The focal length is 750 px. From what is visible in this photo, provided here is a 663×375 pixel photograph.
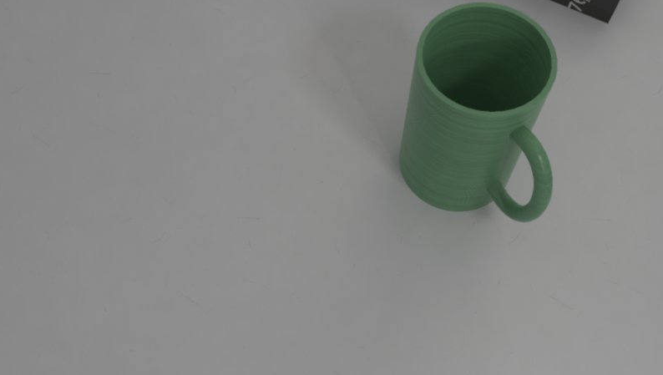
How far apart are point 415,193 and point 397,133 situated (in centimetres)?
4.7

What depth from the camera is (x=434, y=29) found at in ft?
1.340

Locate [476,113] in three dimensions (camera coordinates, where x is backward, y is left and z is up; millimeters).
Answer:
(-378, -73, 37)

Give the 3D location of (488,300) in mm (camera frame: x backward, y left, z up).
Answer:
(-453, -94, -68)

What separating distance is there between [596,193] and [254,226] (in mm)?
221

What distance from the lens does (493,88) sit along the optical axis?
468 millimetres

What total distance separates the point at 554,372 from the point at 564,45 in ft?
0.774

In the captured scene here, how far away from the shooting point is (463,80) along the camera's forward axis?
0.471 metres

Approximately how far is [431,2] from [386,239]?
0.193 m

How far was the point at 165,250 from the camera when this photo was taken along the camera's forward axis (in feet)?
1.532

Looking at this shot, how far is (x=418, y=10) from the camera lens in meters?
0.552

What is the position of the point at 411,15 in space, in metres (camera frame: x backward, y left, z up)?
(-0.550, -0.058, 0.126)

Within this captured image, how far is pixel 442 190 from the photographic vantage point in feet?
1.500

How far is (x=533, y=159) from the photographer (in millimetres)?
387

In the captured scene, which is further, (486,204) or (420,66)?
(486,204)

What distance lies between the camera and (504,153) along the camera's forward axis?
417 millimetres

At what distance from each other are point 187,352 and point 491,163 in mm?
207

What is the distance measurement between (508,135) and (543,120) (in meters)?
0.124

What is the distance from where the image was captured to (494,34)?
1.401 ft
